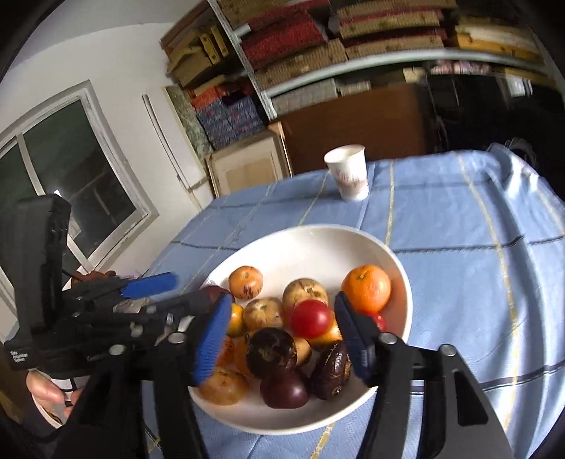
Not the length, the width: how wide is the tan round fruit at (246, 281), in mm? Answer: 42 millimeters.
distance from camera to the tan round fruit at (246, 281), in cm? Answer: 25.2 centimeters.
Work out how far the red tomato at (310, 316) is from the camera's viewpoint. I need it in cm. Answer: 13.9 centimeters.
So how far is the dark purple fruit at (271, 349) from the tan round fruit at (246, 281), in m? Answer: 0.124 meters.
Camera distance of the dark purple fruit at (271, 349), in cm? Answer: 13.6 centimeters.
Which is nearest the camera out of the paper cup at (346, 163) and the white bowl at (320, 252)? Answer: The white bowl.
